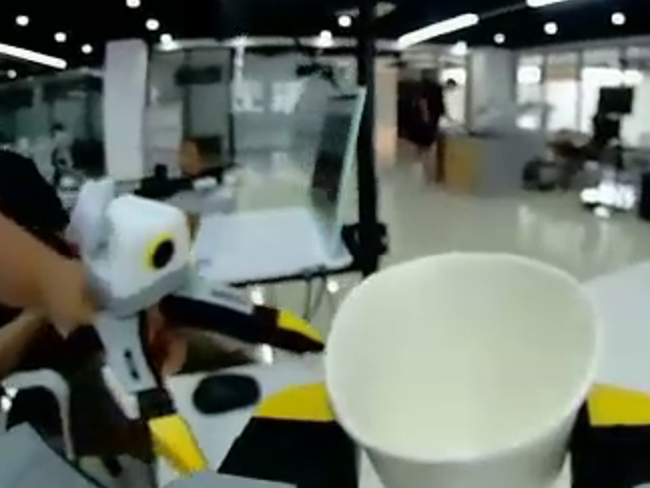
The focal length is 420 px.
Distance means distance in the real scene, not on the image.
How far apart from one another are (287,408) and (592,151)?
570.1 cm

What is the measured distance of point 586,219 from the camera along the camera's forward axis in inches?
152.20

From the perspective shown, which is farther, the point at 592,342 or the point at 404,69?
the point at 404,69

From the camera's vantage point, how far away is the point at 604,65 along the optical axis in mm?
4330

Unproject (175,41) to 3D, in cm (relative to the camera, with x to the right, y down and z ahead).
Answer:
(-265.0, -307.5, 608.5)

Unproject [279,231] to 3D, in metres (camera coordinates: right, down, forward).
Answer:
(-0.082, -0.020, 0.767)

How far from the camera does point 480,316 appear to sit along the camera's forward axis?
4.18 inches

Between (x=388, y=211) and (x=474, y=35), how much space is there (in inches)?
112.33

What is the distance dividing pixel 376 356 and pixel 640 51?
6.075 m

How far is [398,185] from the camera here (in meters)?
5.752

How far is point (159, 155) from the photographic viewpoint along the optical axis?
252.89 inches

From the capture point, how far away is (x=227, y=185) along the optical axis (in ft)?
6.791

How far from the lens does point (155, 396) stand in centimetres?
27.5

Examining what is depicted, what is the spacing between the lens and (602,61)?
14.211 feet

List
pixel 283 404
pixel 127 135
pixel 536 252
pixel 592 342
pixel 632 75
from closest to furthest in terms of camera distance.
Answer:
pixel 592 342
pixel 283 404
pixel 536 252
pixel 632 75
pixel 127 135

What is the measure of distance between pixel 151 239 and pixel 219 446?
0.298m

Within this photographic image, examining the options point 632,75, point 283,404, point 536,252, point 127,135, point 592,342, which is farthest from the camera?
point 127,135

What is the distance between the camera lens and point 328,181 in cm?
68.9

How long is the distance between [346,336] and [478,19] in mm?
5963

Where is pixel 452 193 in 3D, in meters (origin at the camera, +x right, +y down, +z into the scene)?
(1.622, -0.640, 5.229)

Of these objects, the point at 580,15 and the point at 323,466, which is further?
the point at 580,15

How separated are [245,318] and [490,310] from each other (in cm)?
27.7

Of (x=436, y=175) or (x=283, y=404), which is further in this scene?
(x=436, y=175)
